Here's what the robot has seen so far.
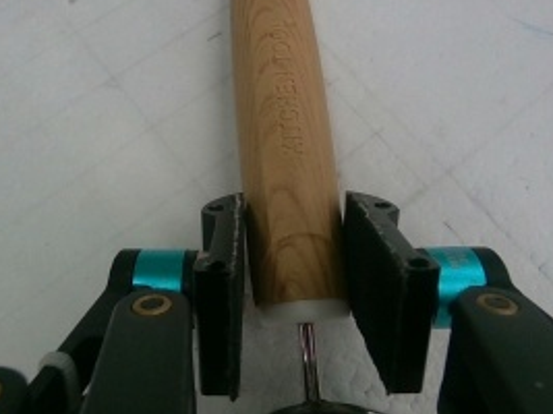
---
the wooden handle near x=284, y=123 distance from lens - 98 millimetres
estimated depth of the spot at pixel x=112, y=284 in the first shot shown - 77 millimetres
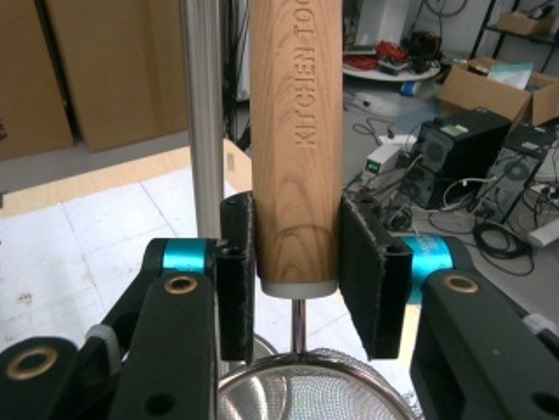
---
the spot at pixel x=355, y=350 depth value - 422 millimetres
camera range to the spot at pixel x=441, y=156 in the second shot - 1606 millimetres
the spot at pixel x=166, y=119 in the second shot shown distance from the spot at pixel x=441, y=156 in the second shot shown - 1394 millimetres
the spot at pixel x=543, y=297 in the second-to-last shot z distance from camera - 121 millimetres
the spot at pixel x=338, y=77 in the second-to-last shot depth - 135 millimetres
